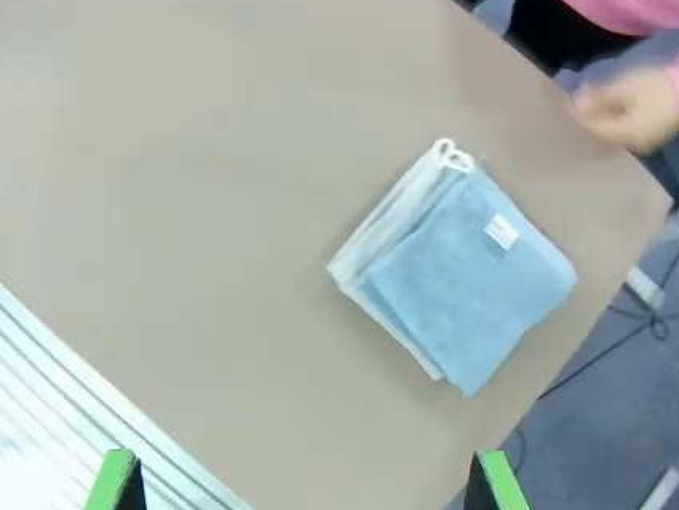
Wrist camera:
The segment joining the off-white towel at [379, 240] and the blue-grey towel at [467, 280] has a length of 9.9 cm.
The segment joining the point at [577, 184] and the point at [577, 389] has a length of 104.3 cm.
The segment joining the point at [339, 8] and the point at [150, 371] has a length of 46.7 cm.
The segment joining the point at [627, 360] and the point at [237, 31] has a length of 139.5 cm.
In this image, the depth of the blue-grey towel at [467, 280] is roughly 58.4 cm.
